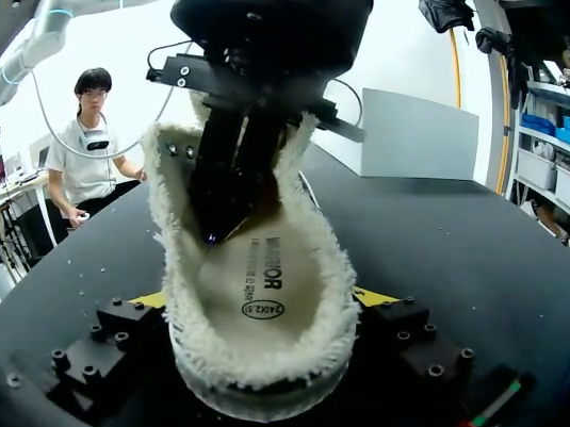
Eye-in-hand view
- Roughly how far is point (x=397, y=125) from point (x=204, y=146) in the actual scene? [inches] Use a full sentence.
- Going straight from point (x=397, y=125) to point (x=204, y=146) covers 12.3 inches.
- Which one's nearer, point (x=413, y=109) or point (x=204, y=146)? Use a full sentence.
- When point (x=413, y=109) and point (x=204, y=146) are compared by distance to the camera, the closer is point (x=204, y=146).
- Who's farther from the camera here, point (x=374, y=236) or point (x=389, y=115)? Use a full sentence.
- Of the pair point (x=374, y=236) and point (x=389, y=115), the one farther out is point (x=389, y=115).
- Need to know how much deeper point (x=126, y=240) is than point (x=288, y=255). [inches] Use a full sentence.
- Point (x=126, y=240) sits deeper in the scene than point (x=288, y=255), by 1.9 inches.
- Is point (x=397, y=125) nearer than 20 inches to the camera or not?
- Yes
- Give the 3D distance separating point (x=374, y=236) and point (x=413, y=109). [inches] Use a full sentence.
- The Euclidean distance from point (x=374, y=236) to point (x=413, y=109) measures 10.2 inches.
